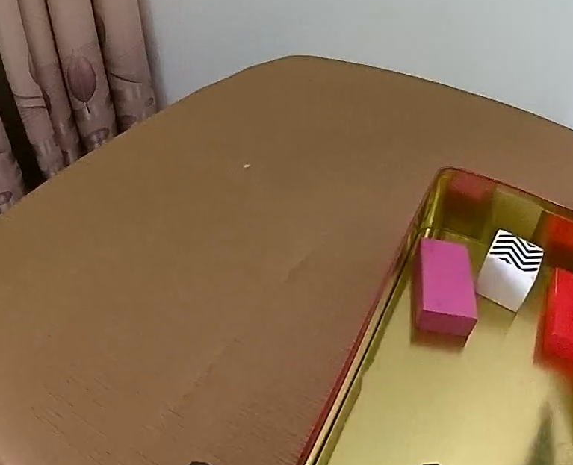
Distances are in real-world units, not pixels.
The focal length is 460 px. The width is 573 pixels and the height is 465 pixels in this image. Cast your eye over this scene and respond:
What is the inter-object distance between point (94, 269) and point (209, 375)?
0.430ft

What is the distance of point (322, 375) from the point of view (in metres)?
0.233

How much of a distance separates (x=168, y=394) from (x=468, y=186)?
0.218 meters

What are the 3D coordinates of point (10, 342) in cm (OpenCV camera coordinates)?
(-18.4, 6.2, 26.0)

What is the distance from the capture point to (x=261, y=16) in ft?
2.164

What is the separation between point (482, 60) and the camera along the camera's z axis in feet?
1.726

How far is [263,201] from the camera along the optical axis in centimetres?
36.0

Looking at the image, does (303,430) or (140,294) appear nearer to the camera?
(303,430)

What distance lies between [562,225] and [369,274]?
13.1 cm

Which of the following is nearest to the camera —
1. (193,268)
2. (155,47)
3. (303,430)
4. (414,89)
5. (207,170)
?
(303,430)

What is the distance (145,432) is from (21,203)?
290 millimetres

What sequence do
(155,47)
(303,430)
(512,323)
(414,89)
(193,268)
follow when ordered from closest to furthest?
1. (303,430)
2. (512,323)
3. (193,268)
4. (414,89)
5. (155,47)

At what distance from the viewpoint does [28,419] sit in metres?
0.216

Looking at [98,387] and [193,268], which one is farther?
[193,268]

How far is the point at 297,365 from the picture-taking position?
0.785 ft

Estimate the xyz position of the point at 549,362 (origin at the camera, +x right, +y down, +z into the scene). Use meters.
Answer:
(0.150, 0.067, 0.225)

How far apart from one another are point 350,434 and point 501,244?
5.78 inches

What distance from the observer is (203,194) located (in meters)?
0.371

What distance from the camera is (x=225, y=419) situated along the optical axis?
0.215m

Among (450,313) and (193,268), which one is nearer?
(450,313)

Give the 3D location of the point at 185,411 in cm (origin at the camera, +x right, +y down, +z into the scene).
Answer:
(-5.3, 9.0, 21.9)

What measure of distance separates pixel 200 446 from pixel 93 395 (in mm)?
71

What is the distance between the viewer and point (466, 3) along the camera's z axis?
49.4cm
